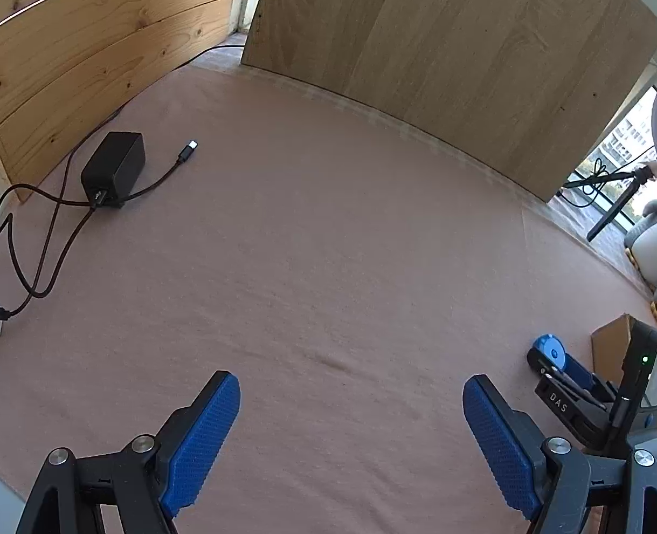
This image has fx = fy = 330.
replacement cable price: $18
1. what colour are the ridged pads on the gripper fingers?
blue
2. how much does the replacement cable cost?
$18
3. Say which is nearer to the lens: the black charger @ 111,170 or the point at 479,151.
The black charger @ 111,170
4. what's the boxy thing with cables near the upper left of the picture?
it's a black power adapter with a cable attached.
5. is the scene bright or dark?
bright
